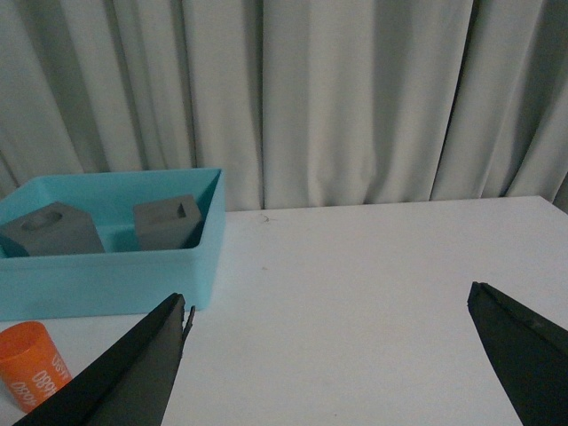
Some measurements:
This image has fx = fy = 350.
What's the 3D distance the spot at pixel (158, 110) to the spot at pixel (151, 68)?
(1) 3.3 cm (2) 1.7 cm (3) 6.3 cm

3

Work out how far the spot at pixel (158, 110) is from the camera's viewpoint.
(1) 93.8 cm (2) 55.1 cm

2

hey which is further back, the spot at pixel (255, 115) or the spot at pixel (274, 388)
(1) the spot at pixel (274, 388) (2) the spot at pixel (255, 115)

2

Tell me the distance between the spot at pixel (455, 153) and the spot at pixel (518, 78).
(1) 14.5 cm (2) 30.3 cm

1

Need the farther of the spot at pixel (518, 78) and the spot at pixel (249, 310) from the camera.
(1) the spot at pixel (518, 78) (2) the spot at pixel (249, 310)

1

